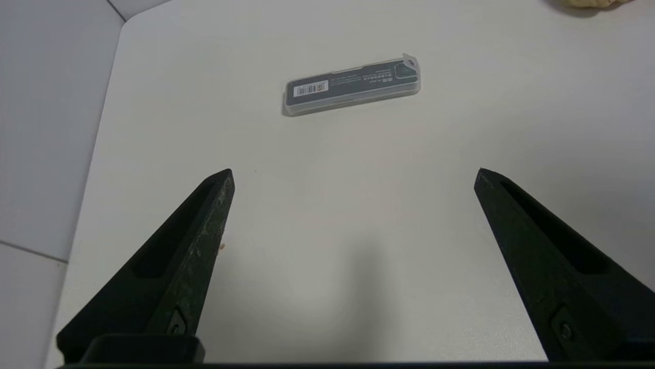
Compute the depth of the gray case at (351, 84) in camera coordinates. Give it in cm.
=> 30.2 centimeters
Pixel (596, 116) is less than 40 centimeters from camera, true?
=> Yes
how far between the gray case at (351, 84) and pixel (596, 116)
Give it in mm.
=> 191 millimeters
